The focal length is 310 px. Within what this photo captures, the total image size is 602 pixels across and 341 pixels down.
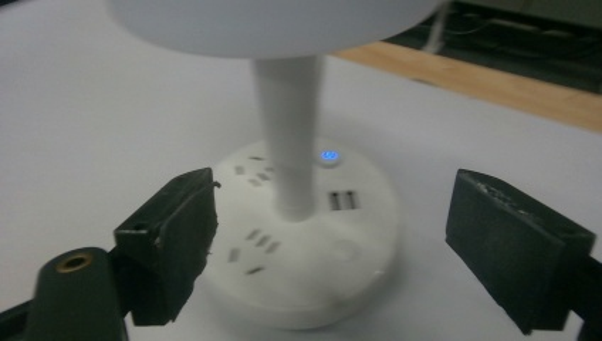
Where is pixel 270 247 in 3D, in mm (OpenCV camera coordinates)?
(-15, 39, 154)

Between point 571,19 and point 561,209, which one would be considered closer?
point 561,209

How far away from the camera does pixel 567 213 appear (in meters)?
0.201

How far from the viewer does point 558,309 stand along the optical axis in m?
0.067

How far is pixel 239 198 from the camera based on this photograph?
174mm

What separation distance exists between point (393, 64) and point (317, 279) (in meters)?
0.288

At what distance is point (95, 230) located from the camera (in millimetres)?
195

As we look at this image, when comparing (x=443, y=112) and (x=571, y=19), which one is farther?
(x=571, y=19)

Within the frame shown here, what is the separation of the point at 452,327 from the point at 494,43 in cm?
182.8

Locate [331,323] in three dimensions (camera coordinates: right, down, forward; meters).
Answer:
(0.016, 0.078, 0.157)

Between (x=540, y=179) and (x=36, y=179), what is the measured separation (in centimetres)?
36.4

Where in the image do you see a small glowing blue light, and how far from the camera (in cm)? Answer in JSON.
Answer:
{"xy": [327, 155], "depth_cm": 19.3}

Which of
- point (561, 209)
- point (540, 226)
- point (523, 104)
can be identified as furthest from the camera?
point (523, 104)

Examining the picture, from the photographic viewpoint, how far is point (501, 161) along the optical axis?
0.760 feet

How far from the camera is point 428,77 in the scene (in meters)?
0.339

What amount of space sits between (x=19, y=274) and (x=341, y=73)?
289 mm

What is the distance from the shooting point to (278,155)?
13.0cm

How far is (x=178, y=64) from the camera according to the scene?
32.3 cm
